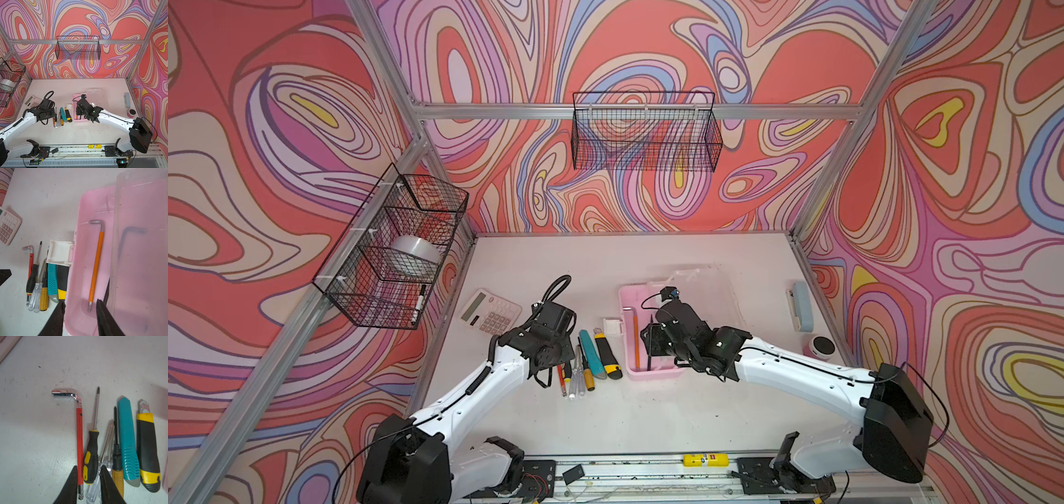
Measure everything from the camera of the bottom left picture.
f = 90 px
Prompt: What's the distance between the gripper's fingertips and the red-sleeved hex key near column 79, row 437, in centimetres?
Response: 7.5

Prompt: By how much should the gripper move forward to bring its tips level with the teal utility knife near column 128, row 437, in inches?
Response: 3.0

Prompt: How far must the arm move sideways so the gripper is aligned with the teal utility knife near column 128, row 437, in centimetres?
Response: right: 7.5

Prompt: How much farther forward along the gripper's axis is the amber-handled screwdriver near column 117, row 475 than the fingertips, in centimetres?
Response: 4.4

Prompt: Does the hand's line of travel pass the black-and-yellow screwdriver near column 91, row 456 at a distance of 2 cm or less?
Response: No.

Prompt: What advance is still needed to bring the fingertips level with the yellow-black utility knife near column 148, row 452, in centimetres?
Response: 6.7

